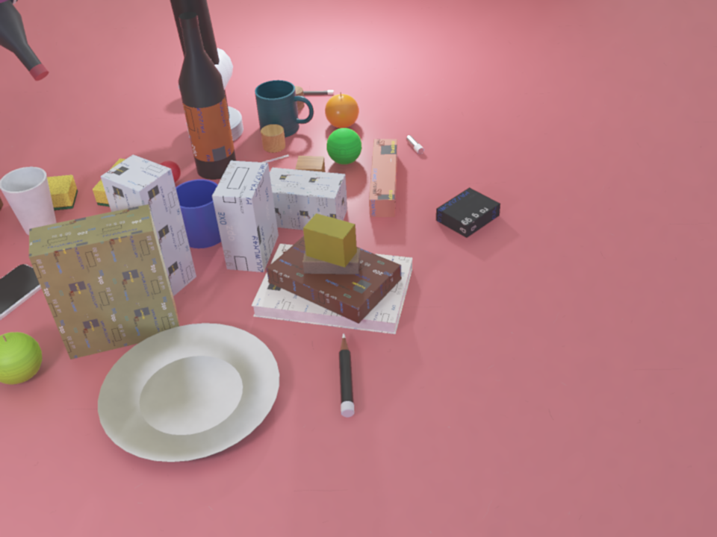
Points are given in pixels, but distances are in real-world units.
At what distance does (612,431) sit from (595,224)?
0.433 metres

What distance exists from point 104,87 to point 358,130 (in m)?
0.609

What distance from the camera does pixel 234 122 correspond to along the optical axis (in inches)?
62.71

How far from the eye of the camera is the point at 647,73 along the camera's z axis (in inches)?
68.43

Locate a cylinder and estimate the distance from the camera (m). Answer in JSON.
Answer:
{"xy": [272, 138], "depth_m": 1.546}

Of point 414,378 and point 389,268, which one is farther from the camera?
point 389,268

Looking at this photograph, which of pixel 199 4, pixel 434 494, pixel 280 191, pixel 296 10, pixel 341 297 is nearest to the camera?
pixel 434 494

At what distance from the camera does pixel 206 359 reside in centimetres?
115.7

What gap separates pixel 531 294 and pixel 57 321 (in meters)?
0.687

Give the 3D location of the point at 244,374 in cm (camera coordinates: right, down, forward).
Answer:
(-15.8, 14.7, 112.9)

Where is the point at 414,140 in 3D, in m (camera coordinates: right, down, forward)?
(0.108, -0.244, 1.552)

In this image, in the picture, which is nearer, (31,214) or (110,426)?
(110,426)

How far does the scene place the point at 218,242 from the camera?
1362mm

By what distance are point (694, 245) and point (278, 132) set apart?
76.9 cm

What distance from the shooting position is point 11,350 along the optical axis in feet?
3.621

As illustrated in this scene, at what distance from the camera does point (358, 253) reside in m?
1.205

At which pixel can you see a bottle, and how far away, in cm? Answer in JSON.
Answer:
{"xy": [204, 104], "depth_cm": 140.6}

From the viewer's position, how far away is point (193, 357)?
116.1cm

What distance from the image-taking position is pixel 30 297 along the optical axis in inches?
50.41
